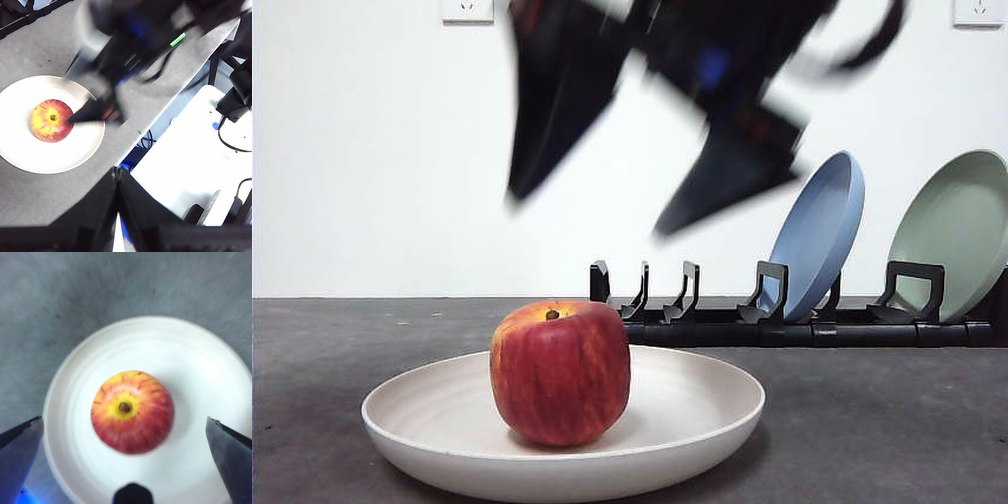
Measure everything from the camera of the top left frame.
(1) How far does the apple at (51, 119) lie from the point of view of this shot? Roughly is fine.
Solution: Around 43 centimetres.
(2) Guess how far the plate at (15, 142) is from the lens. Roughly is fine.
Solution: I'd estimate 44 centimetres.
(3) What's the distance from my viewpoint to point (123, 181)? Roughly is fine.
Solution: Close to 11 centimetres.
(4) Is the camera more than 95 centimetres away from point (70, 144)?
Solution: no
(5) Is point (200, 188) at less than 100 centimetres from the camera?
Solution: yes
